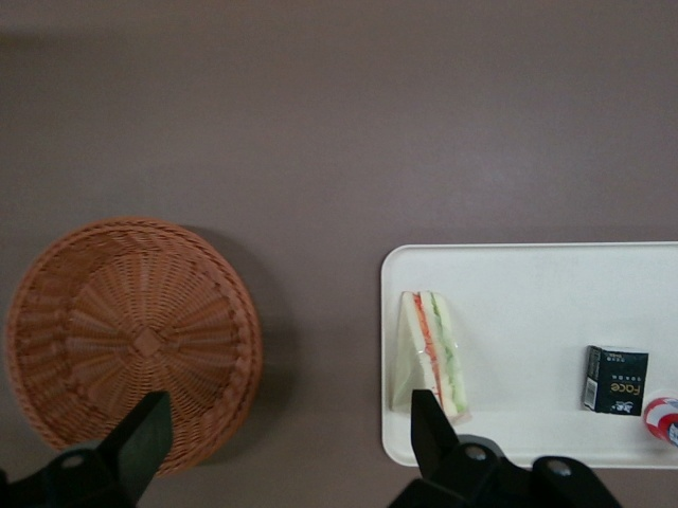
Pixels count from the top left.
The tray located at column 530, row 297 sits 19.1 in from the camera.
A string stretched from the tray located at column 530, row 297 to the sandwich located at column 429, row 355 would measure 5.6 in.
The sandwich located at column 429, row 355 appears at a camera distance of 18.1 in.
The distance separating point column 604, row 491 and point column 293, row 88 is roughly 19.1 in.
Measured from the camera, point column 511, row 466 is 4.2 in away.
